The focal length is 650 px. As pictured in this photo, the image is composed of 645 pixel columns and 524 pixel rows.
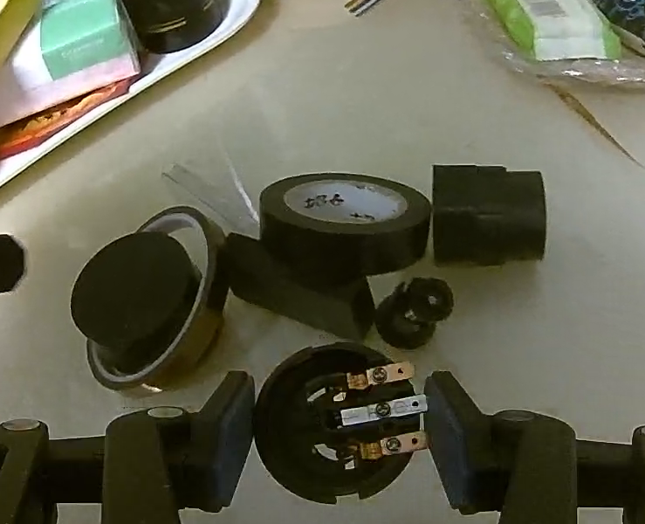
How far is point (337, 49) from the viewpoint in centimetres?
40.6

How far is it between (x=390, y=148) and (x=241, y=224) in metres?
0.088

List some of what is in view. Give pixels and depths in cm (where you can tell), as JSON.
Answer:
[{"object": "small knob", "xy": [414, 311], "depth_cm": 25.0}, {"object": "tape roll", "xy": [345, 223], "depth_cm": 25.8}, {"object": "squat block", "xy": [490, 214], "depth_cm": 25.3}, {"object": "dark wedge", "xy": [300, 292], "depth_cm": 26.6}, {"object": "thin ring", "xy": [191, 324]}, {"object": "flat cap", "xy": [134, 296], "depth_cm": 26.4}]

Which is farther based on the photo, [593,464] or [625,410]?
[625,410]

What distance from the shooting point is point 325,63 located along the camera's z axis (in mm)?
400

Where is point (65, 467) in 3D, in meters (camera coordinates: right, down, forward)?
(-0.038, 0.030, 0.087)

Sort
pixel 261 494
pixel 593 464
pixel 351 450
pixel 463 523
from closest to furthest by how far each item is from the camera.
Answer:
1. pixel 593 464
2. pixel 351 450
3. pixel 463 523
4. pixel 261 494

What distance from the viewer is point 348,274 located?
257mm

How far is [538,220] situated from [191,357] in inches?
5.86

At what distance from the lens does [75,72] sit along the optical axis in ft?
1.315

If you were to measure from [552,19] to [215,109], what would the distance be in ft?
0.688

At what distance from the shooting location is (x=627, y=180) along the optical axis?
0.290 m

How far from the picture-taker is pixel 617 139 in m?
0.306

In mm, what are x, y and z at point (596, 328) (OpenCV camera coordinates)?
(112, 28, 252)

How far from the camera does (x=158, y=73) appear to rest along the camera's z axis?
1.317ft

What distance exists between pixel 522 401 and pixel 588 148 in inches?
5.54

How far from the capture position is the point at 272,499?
0.803 feet

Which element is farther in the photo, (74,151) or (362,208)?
(74,151)
